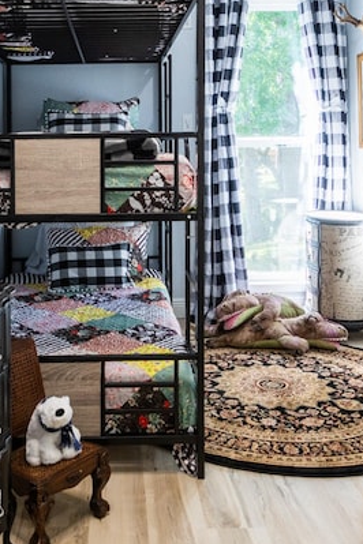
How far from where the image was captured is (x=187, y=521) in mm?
2335

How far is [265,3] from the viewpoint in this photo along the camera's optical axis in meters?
4.96

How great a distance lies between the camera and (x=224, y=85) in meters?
4.86

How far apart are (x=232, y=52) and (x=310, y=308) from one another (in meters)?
1.94

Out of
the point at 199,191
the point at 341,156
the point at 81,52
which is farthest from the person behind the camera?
the point at 341,156

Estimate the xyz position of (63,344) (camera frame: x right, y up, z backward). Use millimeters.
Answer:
(-482, -289, -2754)

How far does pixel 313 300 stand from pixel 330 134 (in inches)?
47.7

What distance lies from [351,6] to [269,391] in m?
2.89

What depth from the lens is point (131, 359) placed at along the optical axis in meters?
2.60

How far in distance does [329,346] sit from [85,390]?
2.19m

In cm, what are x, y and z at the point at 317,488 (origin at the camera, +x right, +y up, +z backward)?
(50, -80, -260)

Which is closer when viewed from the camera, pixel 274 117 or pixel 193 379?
pixel 193 379

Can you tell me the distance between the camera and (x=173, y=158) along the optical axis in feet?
8.51

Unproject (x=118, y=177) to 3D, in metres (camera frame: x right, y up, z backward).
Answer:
(-0.24, 0.36, -2.56)

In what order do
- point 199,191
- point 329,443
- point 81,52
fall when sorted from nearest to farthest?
point 199,191
point 329,443
point 81,52

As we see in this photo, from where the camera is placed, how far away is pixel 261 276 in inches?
209

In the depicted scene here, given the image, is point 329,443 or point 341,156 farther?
point 341,156

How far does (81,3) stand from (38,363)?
1.46 m

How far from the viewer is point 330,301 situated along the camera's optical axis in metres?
4.73

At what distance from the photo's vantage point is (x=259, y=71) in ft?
16.8

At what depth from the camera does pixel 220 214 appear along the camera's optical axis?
16.3 ft

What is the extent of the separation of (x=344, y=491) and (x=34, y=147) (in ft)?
5.58

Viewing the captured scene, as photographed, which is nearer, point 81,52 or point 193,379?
point 193,379
